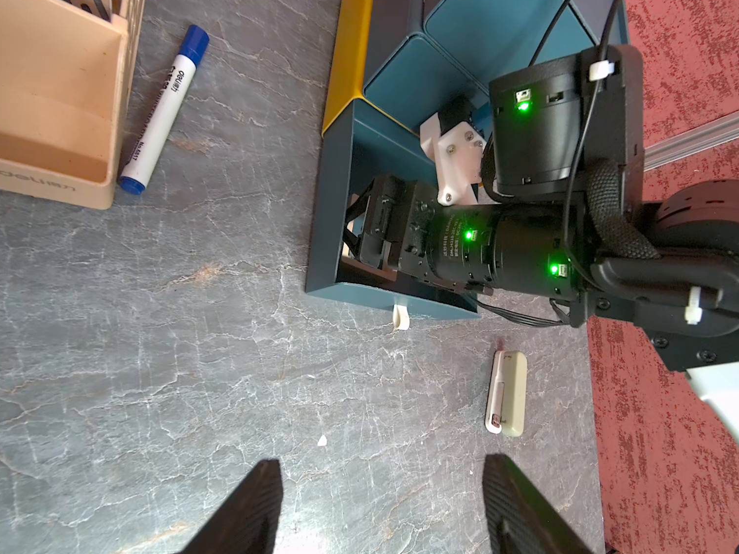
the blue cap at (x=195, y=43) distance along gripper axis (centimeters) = 26.2
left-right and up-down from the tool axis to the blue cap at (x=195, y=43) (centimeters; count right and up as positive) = [-15.3, 13.1]
